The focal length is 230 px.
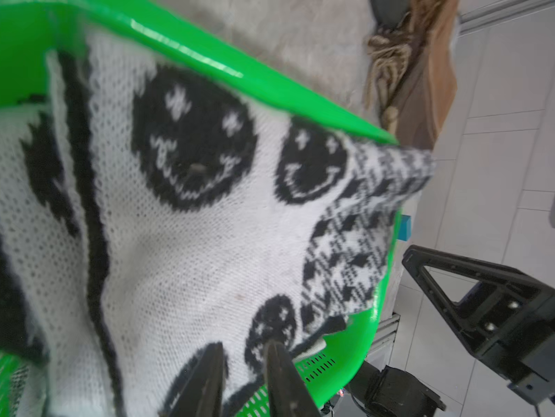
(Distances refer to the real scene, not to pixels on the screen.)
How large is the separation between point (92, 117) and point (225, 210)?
0.072m

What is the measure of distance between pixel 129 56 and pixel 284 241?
0.459 ft

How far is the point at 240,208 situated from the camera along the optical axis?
0.138m

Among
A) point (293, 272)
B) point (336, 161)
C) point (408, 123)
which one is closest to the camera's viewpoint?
point (336, 161)

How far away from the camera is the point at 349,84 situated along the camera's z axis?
0.348 meters

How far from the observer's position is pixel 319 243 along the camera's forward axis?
0.724 feet

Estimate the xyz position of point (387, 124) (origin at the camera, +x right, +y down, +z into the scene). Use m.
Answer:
(0.178, -0.129, 0.412)

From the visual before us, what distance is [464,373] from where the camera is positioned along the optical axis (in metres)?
0.598

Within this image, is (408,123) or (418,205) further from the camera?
(418,205)

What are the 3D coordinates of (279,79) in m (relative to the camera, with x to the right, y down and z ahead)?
(0.000, -0.069, 0.136)

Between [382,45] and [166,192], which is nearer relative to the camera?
[166,192]

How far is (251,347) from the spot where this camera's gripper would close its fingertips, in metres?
0.093

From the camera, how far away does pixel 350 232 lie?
0.806ft

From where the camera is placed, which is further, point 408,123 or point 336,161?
point 408,123

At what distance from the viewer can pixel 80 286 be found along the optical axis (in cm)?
8.9

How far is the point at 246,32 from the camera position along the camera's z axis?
0.722ft

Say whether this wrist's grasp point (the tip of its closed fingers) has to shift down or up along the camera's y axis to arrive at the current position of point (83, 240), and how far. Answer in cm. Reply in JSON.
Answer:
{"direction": "up", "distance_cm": 4.0}

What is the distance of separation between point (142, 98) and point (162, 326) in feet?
0.335

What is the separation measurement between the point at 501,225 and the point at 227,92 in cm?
74.4

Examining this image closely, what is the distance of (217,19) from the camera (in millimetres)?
198

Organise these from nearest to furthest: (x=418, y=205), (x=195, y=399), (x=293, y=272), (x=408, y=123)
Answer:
(x=195, y=399) → (x=293, y=272) → (x=408, y=123) → (x=418, y=205)

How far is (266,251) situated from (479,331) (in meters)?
0.194

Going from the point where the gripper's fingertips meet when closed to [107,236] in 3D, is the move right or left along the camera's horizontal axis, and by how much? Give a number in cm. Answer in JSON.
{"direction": "left", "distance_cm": 6.1}

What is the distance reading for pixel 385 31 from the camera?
384 millimetres

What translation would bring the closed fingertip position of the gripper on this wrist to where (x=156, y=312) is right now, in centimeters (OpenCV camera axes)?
(-5.1, -0.3, 1.8)

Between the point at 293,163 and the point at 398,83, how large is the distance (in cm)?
37.4

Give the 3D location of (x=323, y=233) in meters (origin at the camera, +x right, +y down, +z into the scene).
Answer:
(0.040, 0.022, 0.218)
